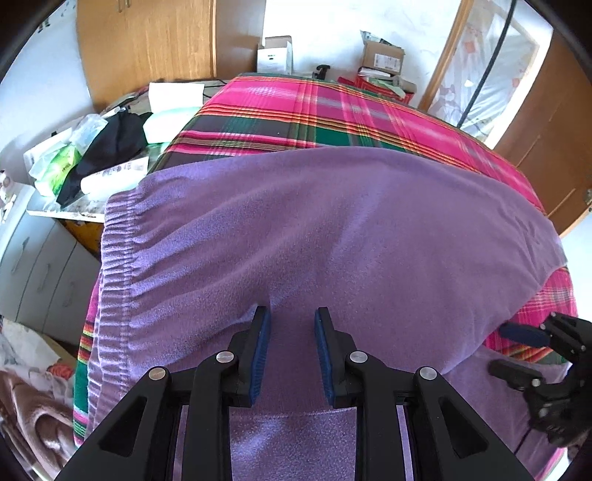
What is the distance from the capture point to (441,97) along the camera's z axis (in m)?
1.035

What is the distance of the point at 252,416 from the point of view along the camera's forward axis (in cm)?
9.0

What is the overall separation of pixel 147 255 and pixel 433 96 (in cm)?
148.9

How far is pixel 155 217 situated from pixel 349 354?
0.146 m

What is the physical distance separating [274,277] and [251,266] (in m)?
0.015

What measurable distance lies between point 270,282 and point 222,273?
0.092 ft

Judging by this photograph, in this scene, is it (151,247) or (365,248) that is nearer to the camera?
(151,247)

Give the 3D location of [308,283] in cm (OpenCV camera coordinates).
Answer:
(0.8, 1.7, 13.0)

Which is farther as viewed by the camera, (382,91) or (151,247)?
(382,91)

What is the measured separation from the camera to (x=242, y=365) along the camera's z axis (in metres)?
0.074

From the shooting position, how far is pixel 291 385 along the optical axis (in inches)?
4.01

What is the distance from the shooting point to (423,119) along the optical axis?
1.024 feet

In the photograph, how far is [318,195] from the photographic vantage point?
0.163 meters

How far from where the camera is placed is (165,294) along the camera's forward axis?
0.375ft

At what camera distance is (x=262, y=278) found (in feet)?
0.415

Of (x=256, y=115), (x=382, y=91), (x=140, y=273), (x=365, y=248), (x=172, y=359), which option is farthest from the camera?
(x=382, y=91)

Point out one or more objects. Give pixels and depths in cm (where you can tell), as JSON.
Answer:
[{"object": "elastic waistband", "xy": [115, 259], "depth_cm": 11.6}, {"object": "cluttered cabinet", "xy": [44, 237]}, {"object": "bed", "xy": [333, 111], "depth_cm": 26.1}]

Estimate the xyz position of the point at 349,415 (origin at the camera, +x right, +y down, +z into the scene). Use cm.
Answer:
(2.9, 8.5, 9.6)
